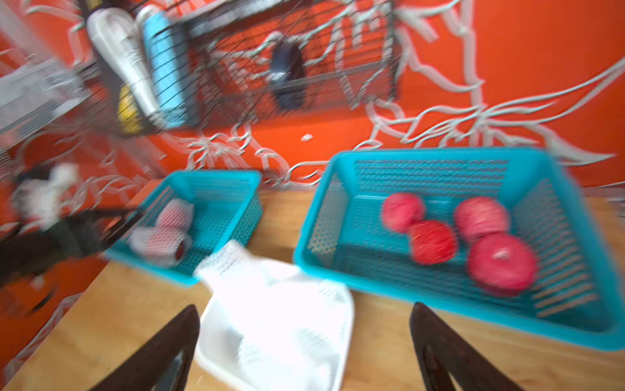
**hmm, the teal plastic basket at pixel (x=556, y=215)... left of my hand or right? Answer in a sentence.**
With respect to the fingers, the teal plastic basket at pixel (x=556, y=215) is located on the right.

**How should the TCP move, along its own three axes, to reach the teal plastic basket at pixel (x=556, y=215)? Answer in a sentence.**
It's 329 millimeters right, 68 millimeters down and 184 millimeters forward in the gripper's frame.

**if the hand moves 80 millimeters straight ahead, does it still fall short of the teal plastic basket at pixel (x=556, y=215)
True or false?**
true

